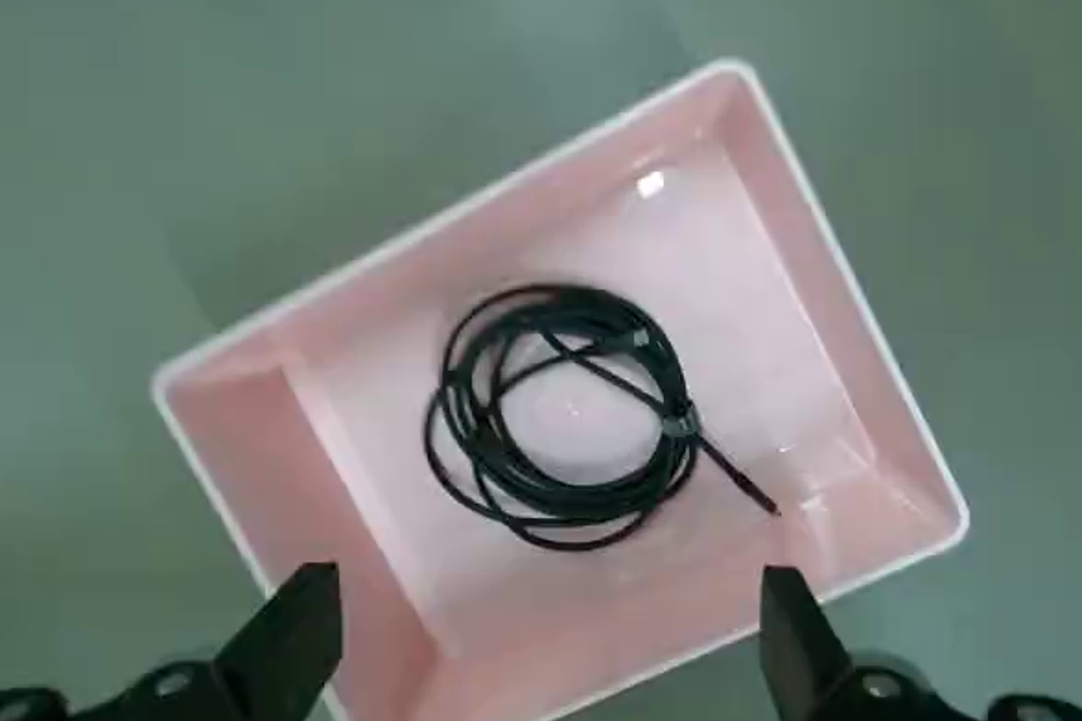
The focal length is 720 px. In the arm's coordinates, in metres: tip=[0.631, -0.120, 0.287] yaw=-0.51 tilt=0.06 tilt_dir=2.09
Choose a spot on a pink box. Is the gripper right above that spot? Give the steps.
Pink box: at (682, 205)
Going straight down, the gripper lands at: (610, 385)
Gap right in the picture ≈ 0.042 m
Gap up in the picture ≈ 0.105 m
Picture right, in the arm's axes = (cos(yaw), sin(yaw)) = (cos(-0.51), sin(-0.51)) = (0.873, -0.488)
Picture up, in the arm's axes = (-sin(yaw), cos(yaw)) = (0.488, 0.873)
Move = gap right × picture right + gap up × picture up = 0.042 × (0.873, -0.488) + 0.105 × (0.488, 0.873) = (0.088, 0.071) m
Goal = tip + move = (0.631, -0.120) + (0.088, 0.071) = (0.719, -0.049) m
Distance to move = √(0.088² + 0.071²) = 0.113 m
Lined up (within 0.02 m)? 0.113 ≥ 0.02, so no
